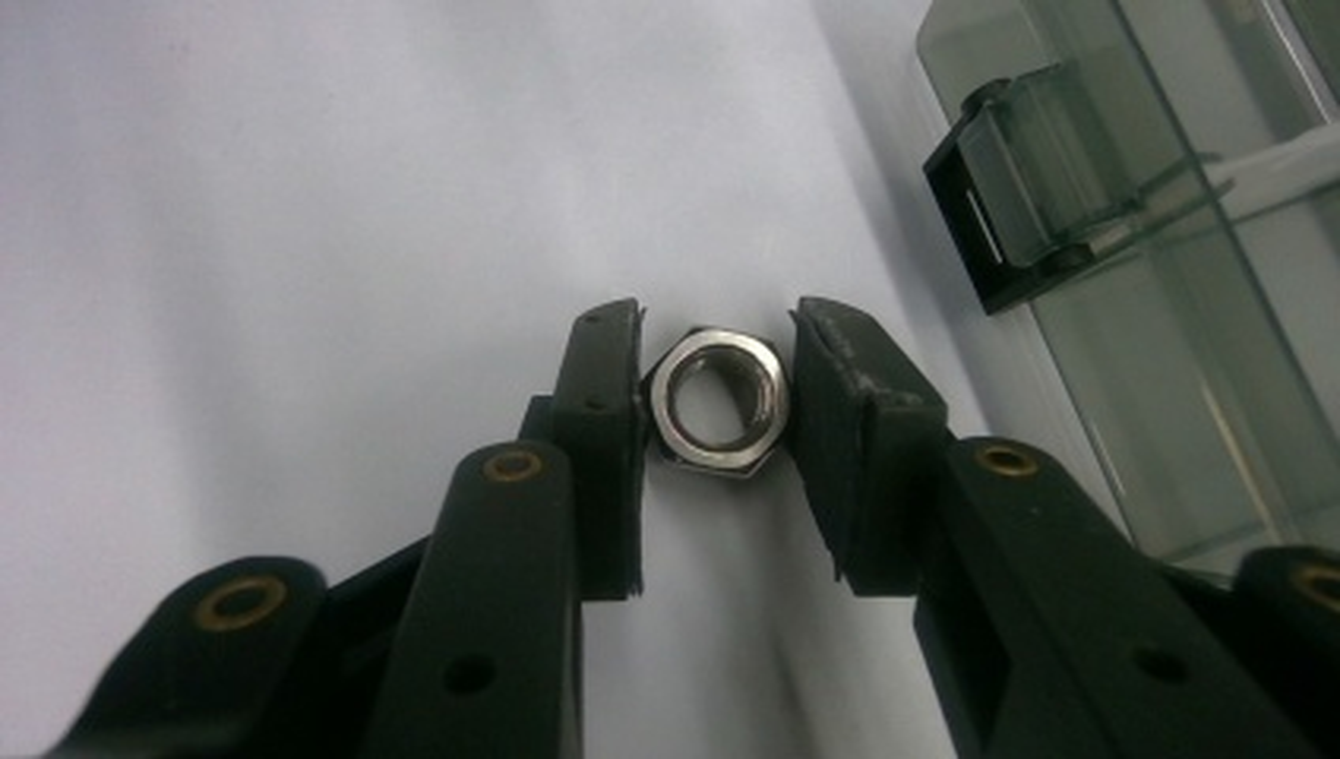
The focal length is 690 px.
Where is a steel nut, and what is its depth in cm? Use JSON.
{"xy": [722, 352], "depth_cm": 9.3}
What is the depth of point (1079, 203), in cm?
8.1
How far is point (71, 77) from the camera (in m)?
0.119
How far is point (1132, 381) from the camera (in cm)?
9.1
